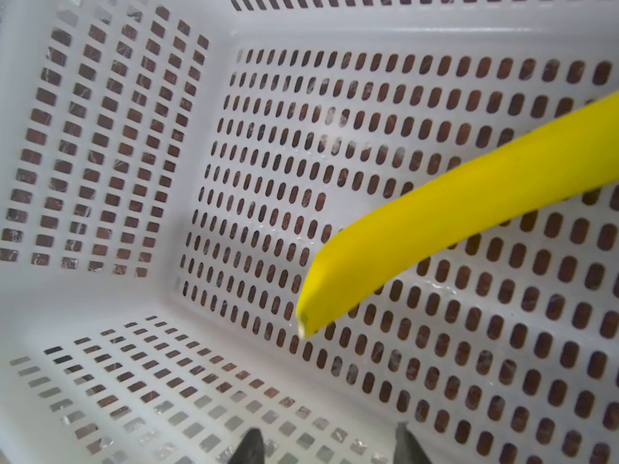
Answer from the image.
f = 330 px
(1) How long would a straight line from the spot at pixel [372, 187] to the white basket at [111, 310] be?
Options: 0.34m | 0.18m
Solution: 0.18m
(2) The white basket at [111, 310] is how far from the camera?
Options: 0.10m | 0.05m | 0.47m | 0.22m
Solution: 0.22m
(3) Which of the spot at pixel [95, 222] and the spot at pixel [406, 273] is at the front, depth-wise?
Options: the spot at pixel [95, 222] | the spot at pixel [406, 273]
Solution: the spot at pixel [406, 273]
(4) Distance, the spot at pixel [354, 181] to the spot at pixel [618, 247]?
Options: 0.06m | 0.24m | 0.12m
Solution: 0.12m
